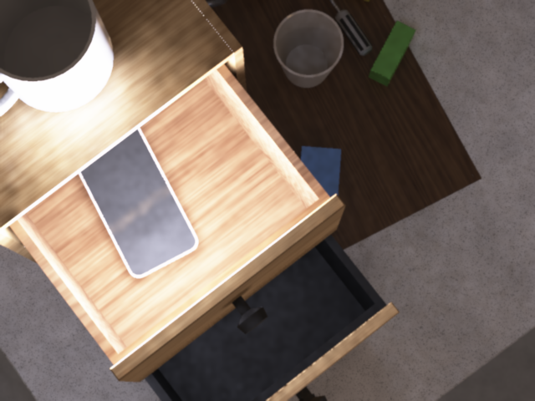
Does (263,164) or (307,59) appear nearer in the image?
(263,164)

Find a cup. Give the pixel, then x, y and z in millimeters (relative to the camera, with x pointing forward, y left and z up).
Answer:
[308,47], at (1634, -55, 207)

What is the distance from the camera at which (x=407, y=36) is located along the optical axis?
160.0 centimetres

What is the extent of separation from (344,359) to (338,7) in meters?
0.472

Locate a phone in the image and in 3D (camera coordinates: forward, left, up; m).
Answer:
(139, 206), at (1.099, 0.117, -0.006)

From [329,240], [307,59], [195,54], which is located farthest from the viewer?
[307,59]

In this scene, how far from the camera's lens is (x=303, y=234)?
3.132 ft

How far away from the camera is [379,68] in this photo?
1593mm

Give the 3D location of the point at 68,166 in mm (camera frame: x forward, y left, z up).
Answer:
(953, 157, 27)

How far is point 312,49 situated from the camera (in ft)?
5.360

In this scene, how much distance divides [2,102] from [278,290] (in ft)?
1.387

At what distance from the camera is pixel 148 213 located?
1098 mm

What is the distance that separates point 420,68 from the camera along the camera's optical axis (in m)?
1.633

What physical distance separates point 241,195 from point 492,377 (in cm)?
145.9

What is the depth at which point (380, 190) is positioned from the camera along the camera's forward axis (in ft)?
5.274

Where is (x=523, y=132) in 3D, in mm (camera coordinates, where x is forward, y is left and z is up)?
(1620, -343, 91)

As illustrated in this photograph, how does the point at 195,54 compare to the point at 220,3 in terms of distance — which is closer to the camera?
the point at 195,54

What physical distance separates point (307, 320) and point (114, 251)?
0.246m

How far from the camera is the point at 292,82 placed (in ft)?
5.329
